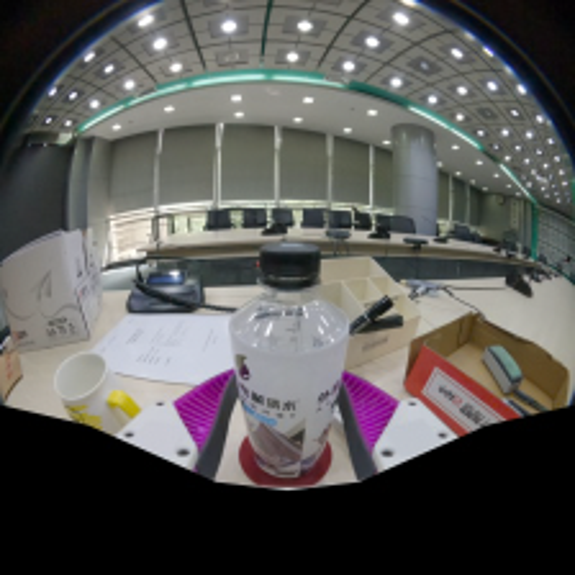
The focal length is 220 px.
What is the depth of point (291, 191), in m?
5.010
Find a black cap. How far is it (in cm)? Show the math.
Location: (283, 265)
Endpoints: (260, 265), (319, 265)
Apparent size = 319 - 260 = 59 px
Physical size ≈ 2.7 cm
Distance = focal length · physical size / apparent size = 220 · 2.7 / 59 = 10.1 cm
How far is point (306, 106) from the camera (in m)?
3.183
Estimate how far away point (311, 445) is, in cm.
11.9
